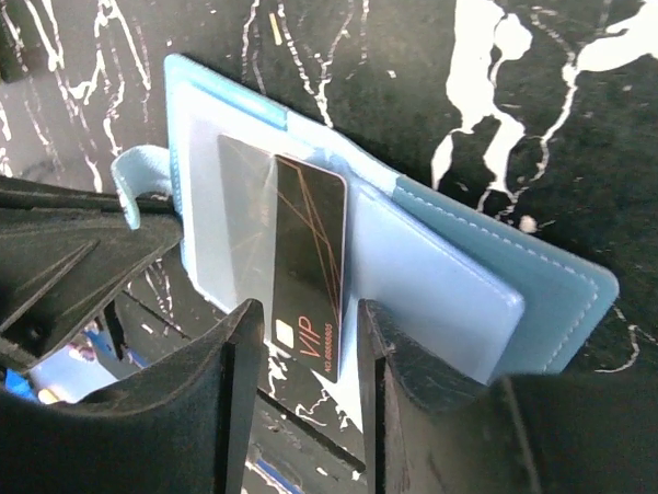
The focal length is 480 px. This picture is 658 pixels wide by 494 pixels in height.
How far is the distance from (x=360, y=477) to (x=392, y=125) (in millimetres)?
176

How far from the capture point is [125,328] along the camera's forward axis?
34.7 centimetres

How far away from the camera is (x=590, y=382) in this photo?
1.32 inches

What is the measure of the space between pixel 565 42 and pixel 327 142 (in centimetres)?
6.7

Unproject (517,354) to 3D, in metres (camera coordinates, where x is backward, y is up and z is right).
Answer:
(-0.124, -0.028, 0.050)

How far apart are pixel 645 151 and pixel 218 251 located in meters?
0.149

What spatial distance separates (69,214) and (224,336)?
0.367ft

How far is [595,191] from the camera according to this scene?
10.4 cm

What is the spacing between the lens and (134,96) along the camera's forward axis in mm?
199

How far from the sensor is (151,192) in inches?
7.97

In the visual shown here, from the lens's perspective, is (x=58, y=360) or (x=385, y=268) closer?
(x=385, y=268)

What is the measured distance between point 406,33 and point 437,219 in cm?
4.6

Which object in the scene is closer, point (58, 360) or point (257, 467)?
point (257, 467)

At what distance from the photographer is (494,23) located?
0.101 metres

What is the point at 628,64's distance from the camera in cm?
9.0

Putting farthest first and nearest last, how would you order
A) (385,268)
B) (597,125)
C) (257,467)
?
(257,467) → (385,268) → (597,125)

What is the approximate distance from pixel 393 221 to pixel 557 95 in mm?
50

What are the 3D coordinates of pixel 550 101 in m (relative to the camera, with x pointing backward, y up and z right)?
(-0.101, 0.031, 0.047)

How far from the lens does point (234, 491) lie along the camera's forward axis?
106 mm

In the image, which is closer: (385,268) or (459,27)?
(459,27)

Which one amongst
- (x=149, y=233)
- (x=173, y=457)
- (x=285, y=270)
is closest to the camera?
(x=173, y=457)

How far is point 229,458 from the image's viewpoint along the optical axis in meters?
0.099

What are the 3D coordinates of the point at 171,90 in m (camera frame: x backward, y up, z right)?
(-0.173, 0.057, -0.057)
